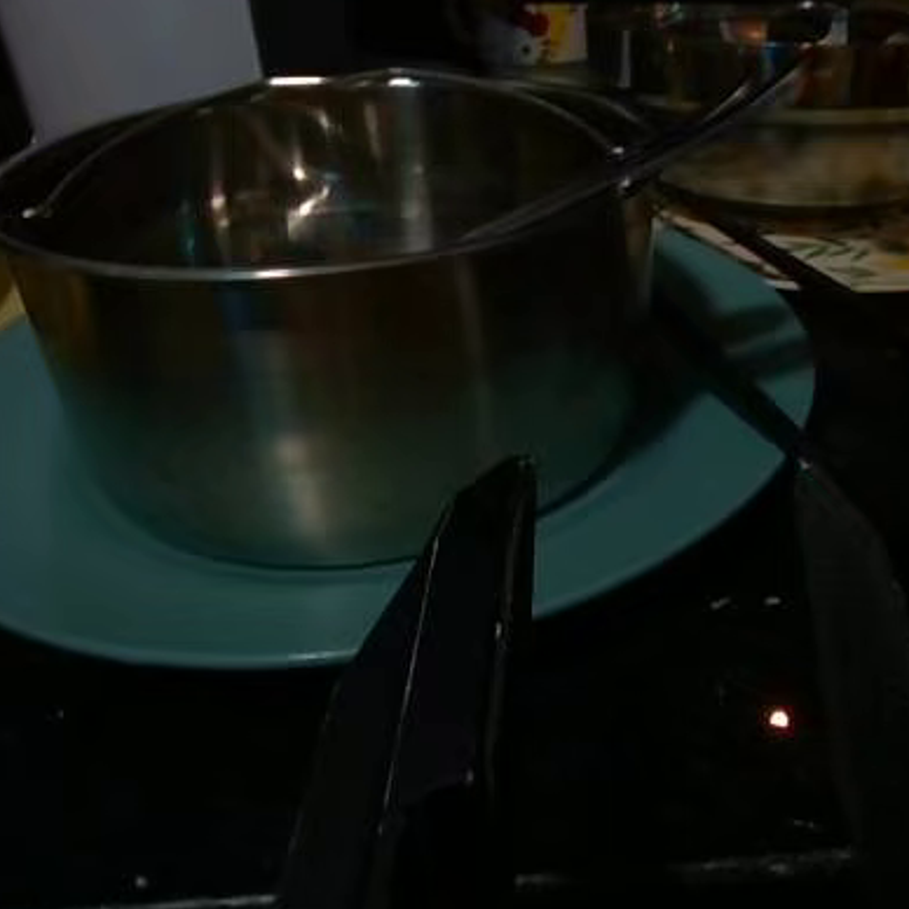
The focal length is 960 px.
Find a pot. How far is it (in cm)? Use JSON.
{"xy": [284, 357], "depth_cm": 16.9}
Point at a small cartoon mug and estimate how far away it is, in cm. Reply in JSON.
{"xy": [518, 38], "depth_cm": 55.1}
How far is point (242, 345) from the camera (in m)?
0.167
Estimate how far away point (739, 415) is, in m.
0.218
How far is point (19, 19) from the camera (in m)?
0.428
